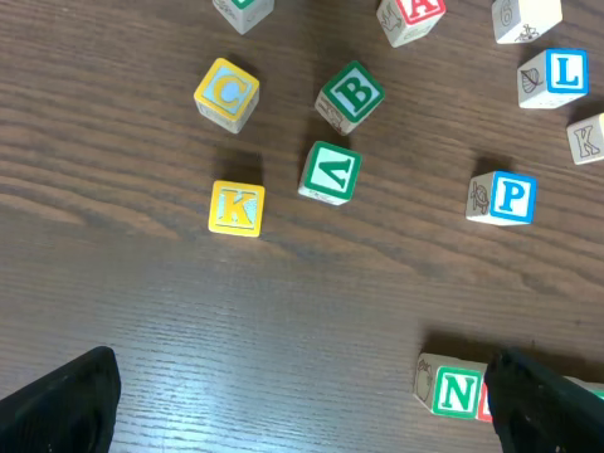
Question: Which vertical direction, in this photo, should the gripper move to put distance between itself and the block @ <228, 92>?
Answer: down

Question: To head to the yellow-topped cube @ <237, 200>, should the wooden cube @ <553, 76> move down or up in the image?
Answer: down

Question: Tell me if the wooden cube @ <553, 76> is on the left or right side of the fingertips as seen in the image.
Answer: right

Question: With the wooden cube @ <553, 76> as reference, answer right or left: where is the block @ <228, 92> in the image?
Answer: left

